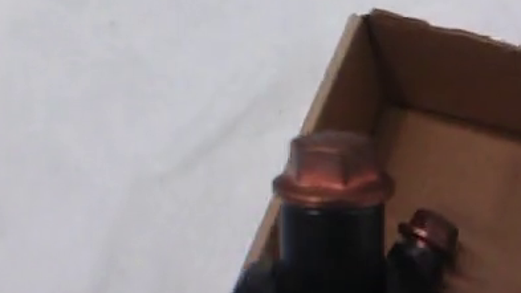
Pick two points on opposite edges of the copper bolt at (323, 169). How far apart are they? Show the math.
True size: about 1.6 cm
Edges: (285, 169), (382, 169)
Apparent size = 382 - 285 = 97 px
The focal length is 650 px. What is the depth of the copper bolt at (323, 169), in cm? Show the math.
Depth = focal length * true size / apparent size = 650 * 1.6 / 97 = 10.7 cm
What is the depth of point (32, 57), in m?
0.313
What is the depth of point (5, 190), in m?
0.280
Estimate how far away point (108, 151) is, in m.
0.283
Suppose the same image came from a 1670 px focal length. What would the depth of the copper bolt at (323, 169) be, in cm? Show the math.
Depth = focal length * true size / apparent size = 1670 * 1.6 / 97 = 27.5 cm
